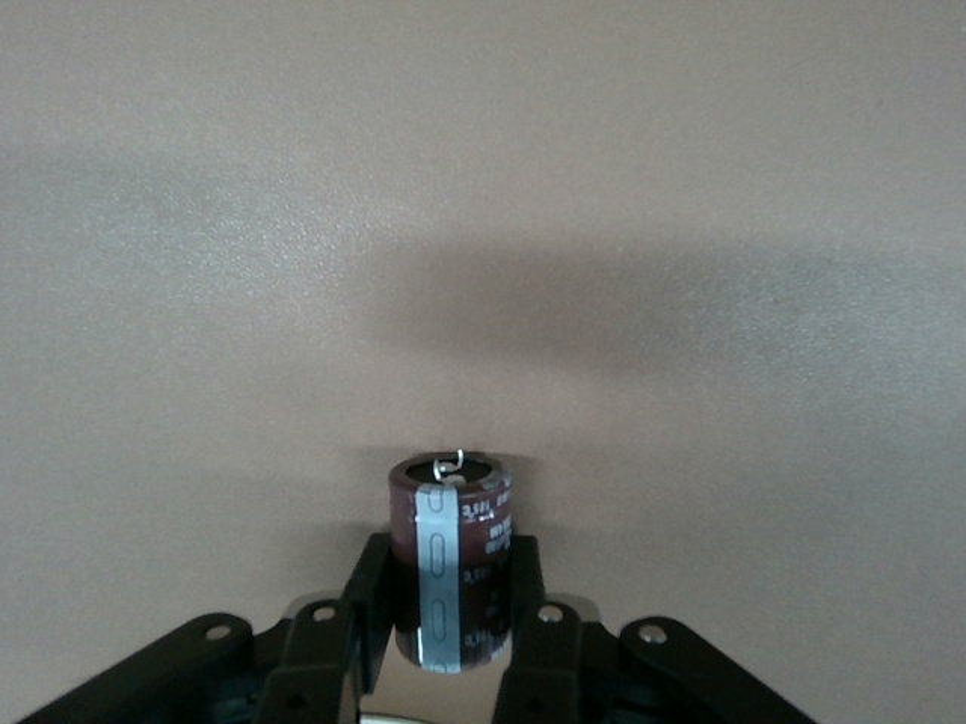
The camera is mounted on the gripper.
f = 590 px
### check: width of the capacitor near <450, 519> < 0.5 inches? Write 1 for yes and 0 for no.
0

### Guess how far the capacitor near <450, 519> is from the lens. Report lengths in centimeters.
Close to 13.6 centimeters.

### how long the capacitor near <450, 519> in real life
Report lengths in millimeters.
Best guess, 53 millimeters.

